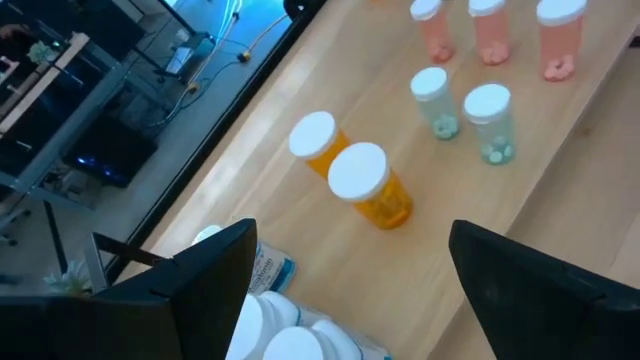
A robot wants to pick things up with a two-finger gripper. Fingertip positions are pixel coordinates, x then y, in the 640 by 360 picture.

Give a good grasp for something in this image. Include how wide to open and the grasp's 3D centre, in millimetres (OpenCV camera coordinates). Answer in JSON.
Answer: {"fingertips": [[409, 119], [469, 94]], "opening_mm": 48, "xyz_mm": [92, -60, 256]}

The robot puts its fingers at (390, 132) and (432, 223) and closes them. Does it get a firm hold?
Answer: No

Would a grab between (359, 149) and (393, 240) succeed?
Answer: Yes

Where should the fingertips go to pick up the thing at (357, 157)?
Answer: [[340, 218], [409, 160]]

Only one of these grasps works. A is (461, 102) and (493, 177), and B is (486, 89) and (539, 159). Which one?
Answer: B

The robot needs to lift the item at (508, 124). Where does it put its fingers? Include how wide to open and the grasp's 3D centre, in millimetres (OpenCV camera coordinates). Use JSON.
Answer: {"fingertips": [[454, 138], [533, 119]], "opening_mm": 49, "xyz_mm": [117, -37, 222]}

